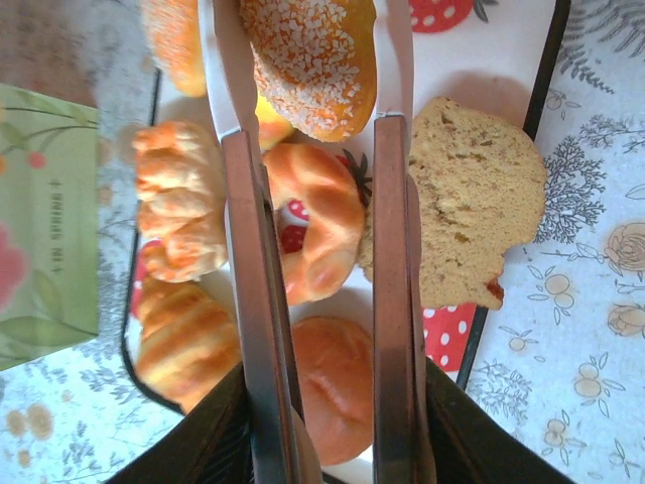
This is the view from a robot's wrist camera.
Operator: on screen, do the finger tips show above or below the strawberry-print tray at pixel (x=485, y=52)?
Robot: below
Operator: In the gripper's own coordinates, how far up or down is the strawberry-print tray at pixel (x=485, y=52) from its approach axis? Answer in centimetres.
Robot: up 7.0
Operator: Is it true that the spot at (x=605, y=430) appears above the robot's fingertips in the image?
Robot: no
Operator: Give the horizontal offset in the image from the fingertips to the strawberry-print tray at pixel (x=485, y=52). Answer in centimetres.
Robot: right 9.2
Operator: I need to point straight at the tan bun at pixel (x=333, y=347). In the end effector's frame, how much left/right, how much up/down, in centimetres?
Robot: right 0.3, then down 8.6
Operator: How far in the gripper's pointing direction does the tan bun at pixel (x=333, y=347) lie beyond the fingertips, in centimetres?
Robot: 10.8
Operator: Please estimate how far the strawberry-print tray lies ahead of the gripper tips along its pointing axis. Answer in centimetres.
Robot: 18.4
